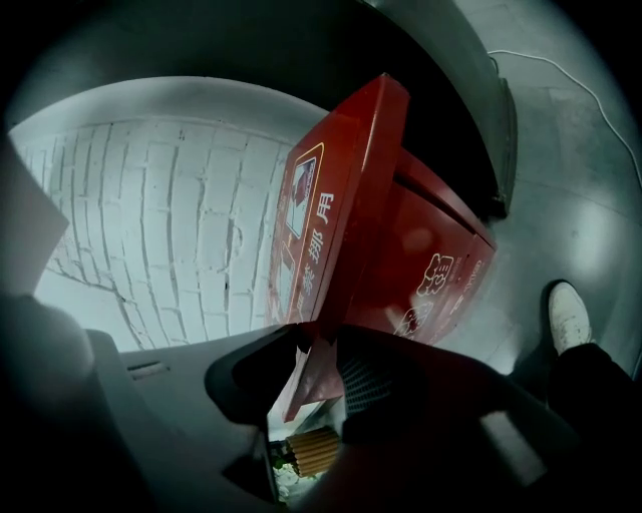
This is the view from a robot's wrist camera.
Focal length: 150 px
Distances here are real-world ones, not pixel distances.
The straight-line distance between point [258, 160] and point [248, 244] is seven inches.
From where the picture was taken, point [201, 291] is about eleven inches away.
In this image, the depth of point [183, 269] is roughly ten inches.
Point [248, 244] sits twelve inches from the camera.
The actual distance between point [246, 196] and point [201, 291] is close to nine inches.
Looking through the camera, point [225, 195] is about ten inches away.
